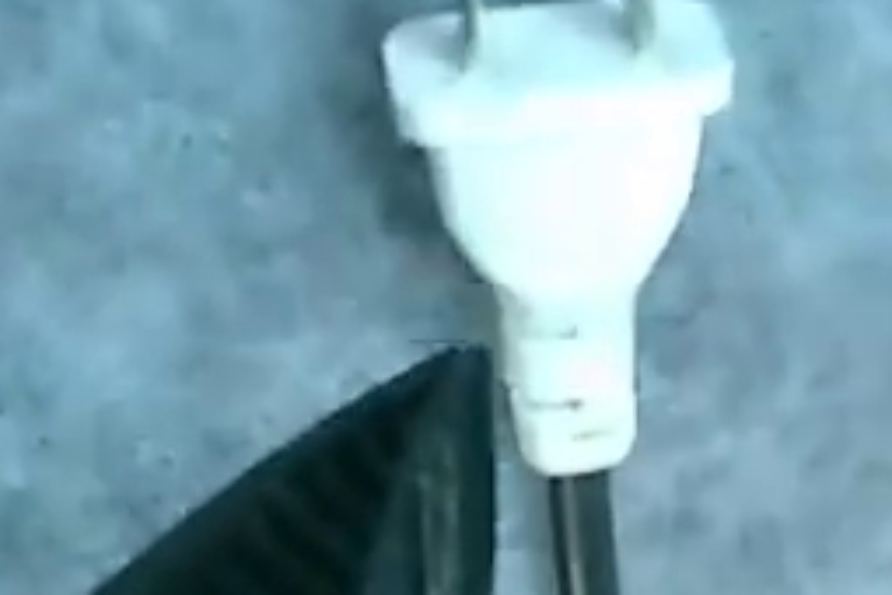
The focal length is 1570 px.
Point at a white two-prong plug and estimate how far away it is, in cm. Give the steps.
Location: (557, 113)
Endpoints: (443, 206), (728, 101)
Size in the image = sqrt((728 - 443)**2 + (206 - 101)**2) = 304 px
Real size ~ 2.2 cm
Depth = focal length * real size / size in the image = 1570 * 2.2 / 304 = 11.4 cm
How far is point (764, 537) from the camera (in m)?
0.134
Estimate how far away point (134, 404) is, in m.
0.128
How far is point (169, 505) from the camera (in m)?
0.131
